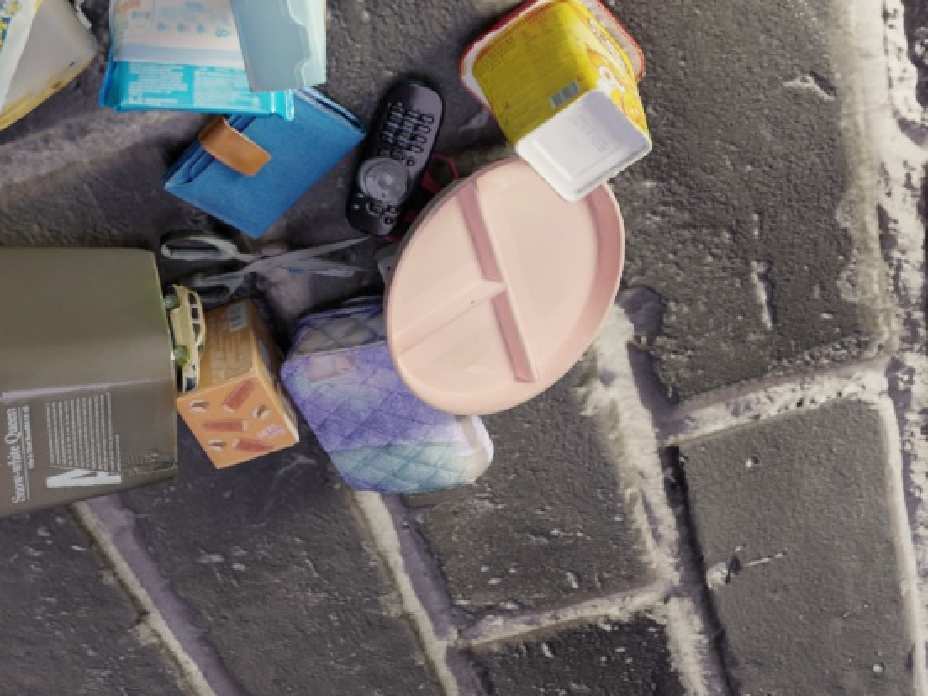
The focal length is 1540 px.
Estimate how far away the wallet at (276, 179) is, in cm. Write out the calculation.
Edge pixels: (203, 211), (325, 95)
True size ≈ 13.0 cm
Size in pixels = √((325 - 203)² + (211 - 95)²) = 168 px
Distance = focal length × true size / size in pixels = 1540 × 13.0 / 168 = 119.2 cm
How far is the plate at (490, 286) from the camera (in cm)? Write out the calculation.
Edge pixels: (503, 157), (503, 411)
True size ≈ 20.4 cm
Size in pixels = 411 - 157 = 254 px
Distance = focal length × true size / size in pixels = 1540 × 20.4 / 254 = 123.7 cm
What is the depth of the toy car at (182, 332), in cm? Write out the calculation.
Edge pixels: (178, 285), (196, 388)
True size ≈ 8.5 cm
Size in pixels = √((196 - 178)² + (388 - 285)²) = 105 px
Distance = focal length × true size / size in pixels = 1540 × 8.5 / 105 = 124.7 cm
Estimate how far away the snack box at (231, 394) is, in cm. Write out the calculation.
Edge pixels: (207, 312), (253, 459)
True size ≈ 13.0 cm
Size in pixels = √((253 - 207)² + (459 - 312)²) = 154 px
Distance = focal length × true size / size in pixels = 1540 × 13.0 / 154 = 130.0 cm
